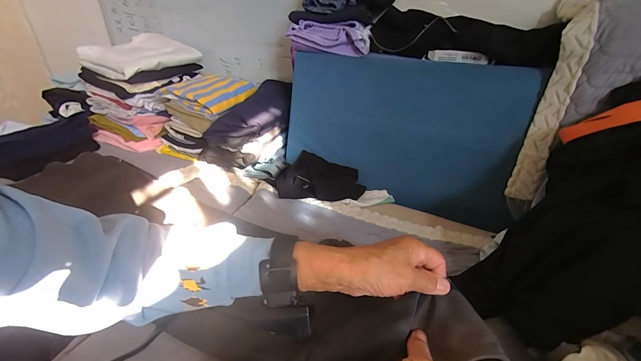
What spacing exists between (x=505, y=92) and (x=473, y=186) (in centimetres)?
20.7

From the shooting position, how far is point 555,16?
1.997 feet

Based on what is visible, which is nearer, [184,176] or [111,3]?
[184,176]

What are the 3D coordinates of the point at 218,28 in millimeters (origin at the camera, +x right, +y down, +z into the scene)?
(-358, -529, 1012)

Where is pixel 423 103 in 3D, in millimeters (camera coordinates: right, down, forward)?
(234, -174, 656)

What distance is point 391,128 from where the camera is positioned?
0.687 m

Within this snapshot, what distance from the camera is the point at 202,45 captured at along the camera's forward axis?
1060mm

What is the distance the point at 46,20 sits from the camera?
137.8 cm

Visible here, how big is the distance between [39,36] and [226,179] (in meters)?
1.469

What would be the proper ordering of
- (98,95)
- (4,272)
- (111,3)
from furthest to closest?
(111,3) → (98,95) → (4,272)

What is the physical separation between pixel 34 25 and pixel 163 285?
1.876 meters

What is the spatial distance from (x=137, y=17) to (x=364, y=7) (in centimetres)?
95.3

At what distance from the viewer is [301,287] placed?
11.64 inches

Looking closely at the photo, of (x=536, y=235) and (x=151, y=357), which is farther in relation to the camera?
(x=536, y=235)

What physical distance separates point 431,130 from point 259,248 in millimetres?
518

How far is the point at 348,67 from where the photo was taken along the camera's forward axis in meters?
0.698

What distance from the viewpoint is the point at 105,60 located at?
870 millimetres

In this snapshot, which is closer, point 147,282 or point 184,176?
point 147,282

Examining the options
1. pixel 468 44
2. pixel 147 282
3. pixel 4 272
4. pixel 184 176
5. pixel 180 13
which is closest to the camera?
pixel 4 272

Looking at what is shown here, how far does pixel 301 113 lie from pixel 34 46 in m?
1.578

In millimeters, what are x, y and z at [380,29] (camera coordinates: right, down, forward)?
(151, -381, 731)

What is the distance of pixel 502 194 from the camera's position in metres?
0.635

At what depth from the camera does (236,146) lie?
2.593ft
